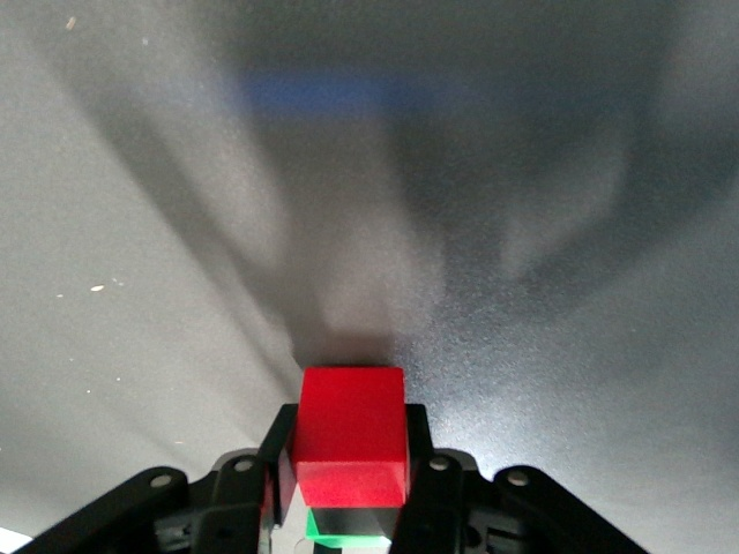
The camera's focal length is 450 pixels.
Question: For my lab report, what is the width of the red cube, in millimeters?
Answer: I'd put it at 34 mm.

Question: What's the z-distance of the red cube from the camera, in millimeters?
Answer: Approximately 136 mm.

